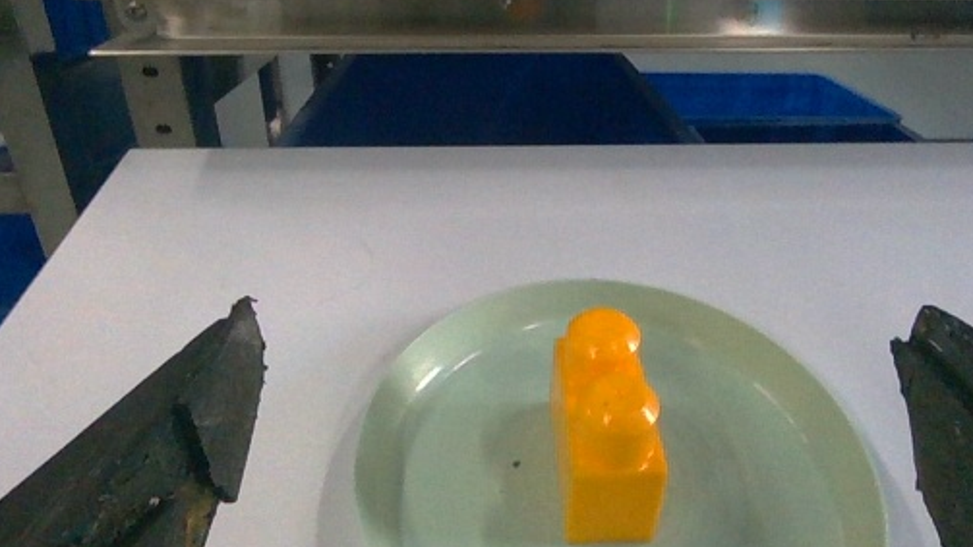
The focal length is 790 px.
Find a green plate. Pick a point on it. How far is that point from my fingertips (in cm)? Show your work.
Where the fingertips would meet: pixel (578, 351), depth ≈ 10.0 cm
Green plate: pixel (782, 542), depth ≈ 26.5 cm
Forward = object depth - fingertip depth = 26.5 - 10.0 = 16.5 cm
Right of the fingertips ≈ 8.3 cm
Down from the fingertips ≈ 10.2 cm
Straight-line distance = sqrt(forward^2 + right^2 + down^2) = sqrt(16.5^2 + 8.3^2 + 10.2^2) = 21.1 cm
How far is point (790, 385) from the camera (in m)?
0.313
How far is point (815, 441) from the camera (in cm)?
29.4
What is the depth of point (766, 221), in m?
0.443
